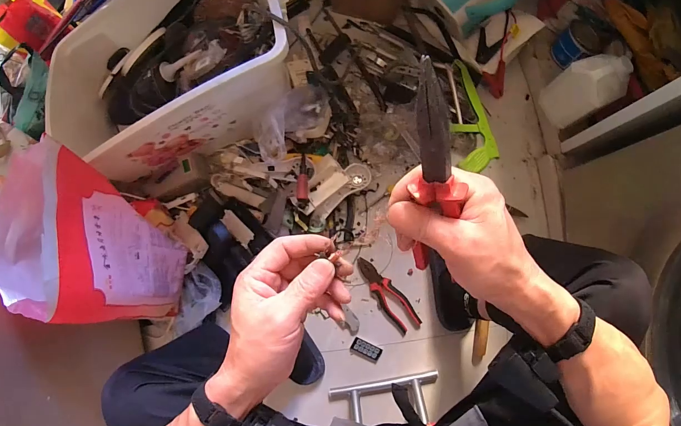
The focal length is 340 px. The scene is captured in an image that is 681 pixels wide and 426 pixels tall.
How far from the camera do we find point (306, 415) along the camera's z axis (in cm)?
72.8

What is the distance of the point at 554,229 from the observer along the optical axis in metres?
0.70

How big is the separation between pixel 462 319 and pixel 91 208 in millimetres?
768

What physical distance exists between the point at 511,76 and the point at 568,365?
31.09 inches

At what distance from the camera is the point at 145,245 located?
0.54 meters

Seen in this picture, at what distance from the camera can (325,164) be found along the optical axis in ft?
2.44

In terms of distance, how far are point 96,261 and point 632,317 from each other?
0.67m

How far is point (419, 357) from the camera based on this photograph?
2.353ft

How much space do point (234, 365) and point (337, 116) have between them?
2.002 ft

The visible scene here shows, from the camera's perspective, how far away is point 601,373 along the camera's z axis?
20.5 cm

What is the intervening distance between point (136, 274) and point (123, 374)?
0.21m

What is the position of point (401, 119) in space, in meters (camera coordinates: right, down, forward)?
(0.138, -0.212, 0.743)

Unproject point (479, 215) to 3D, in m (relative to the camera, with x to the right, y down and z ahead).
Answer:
(0.096, 0.000, 0.225)

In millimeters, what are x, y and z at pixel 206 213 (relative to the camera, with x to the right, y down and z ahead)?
(-299, -4, 729)

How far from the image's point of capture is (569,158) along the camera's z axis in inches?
25.77

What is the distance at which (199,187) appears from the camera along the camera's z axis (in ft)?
2.56

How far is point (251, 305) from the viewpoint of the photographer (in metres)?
0.25
